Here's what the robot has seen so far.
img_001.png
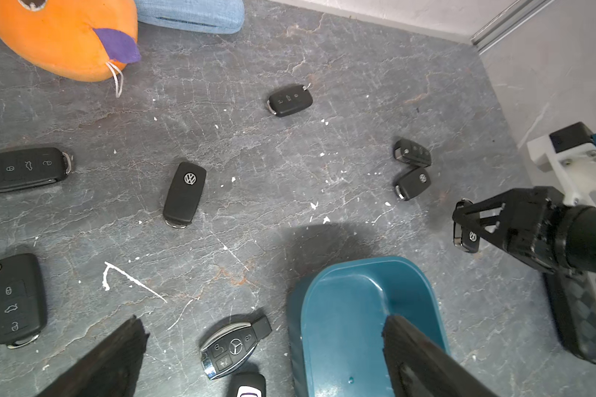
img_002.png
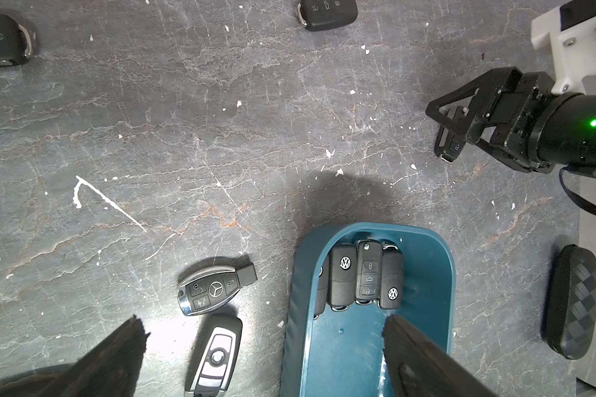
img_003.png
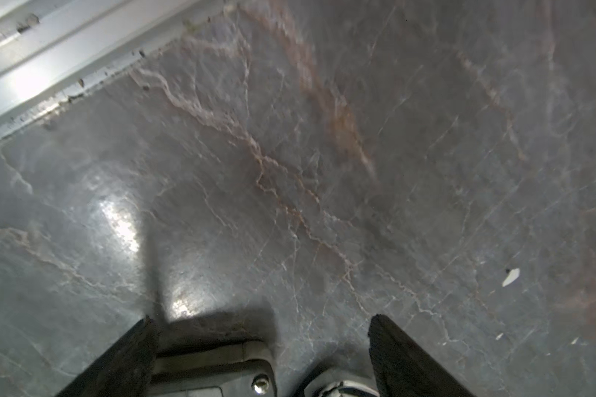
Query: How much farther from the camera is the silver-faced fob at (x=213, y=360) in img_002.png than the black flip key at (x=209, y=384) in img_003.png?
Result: 134mm.
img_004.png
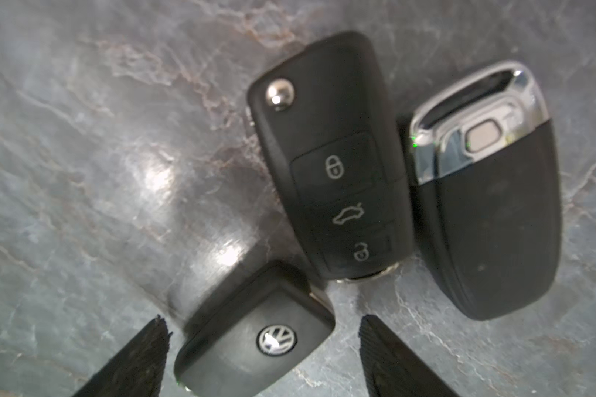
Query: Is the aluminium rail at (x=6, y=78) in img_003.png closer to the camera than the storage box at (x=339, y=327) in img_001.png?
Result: Yes.
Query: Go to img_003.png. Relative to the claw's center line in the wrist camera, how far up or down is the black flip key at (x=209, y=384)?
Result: Down 12mm.
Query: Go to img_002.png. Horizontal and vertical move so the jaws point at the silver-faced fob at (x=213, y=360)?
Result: Left 45mm, down 139mm.
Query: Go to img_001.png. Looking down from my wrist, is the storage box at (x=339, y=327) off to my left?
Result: No.
